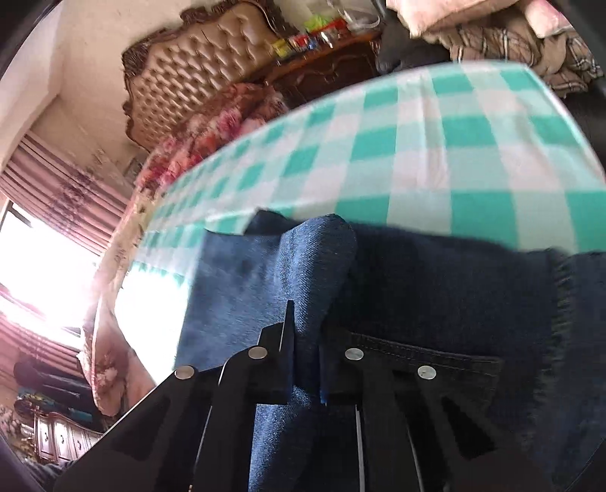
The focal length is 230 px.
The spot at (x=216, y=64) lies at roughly 1070mm from the camera.
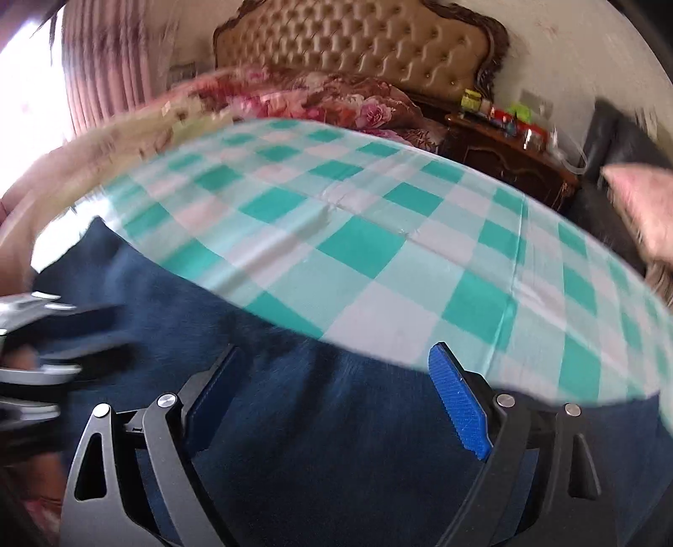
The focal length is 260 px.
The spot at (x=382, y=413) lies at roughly 121mm from the camera.
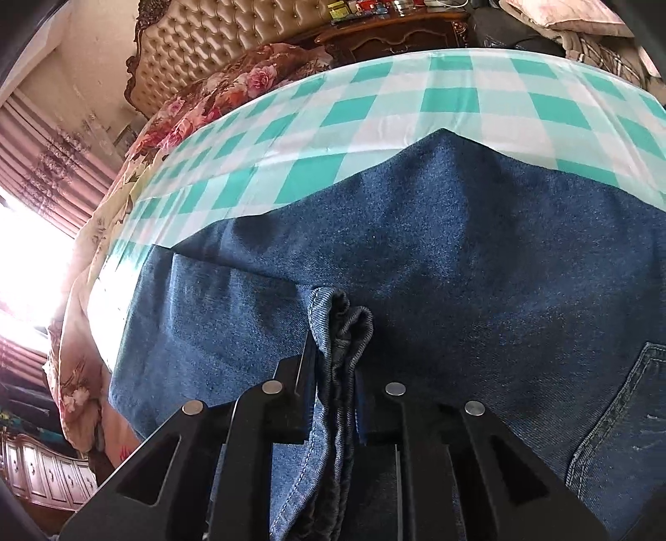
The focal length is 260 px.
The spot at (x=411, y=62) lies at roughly 244mm from the camera.
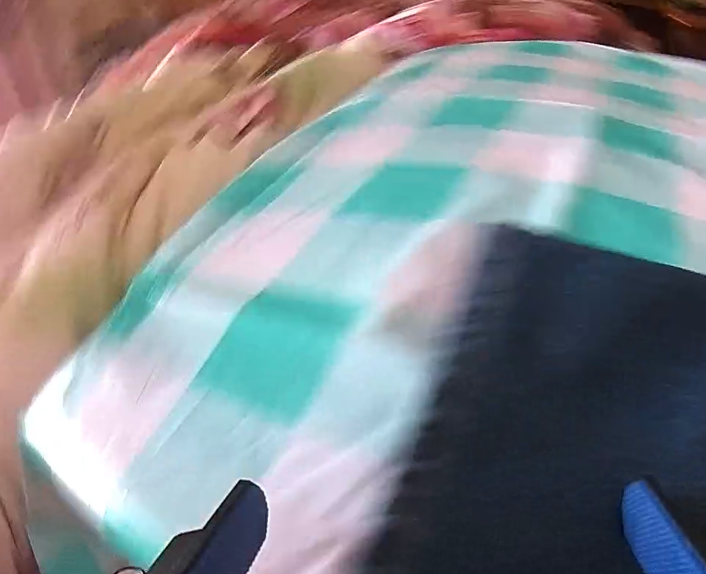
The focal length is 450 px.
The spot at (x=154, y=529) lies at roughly 128mm from the camera.
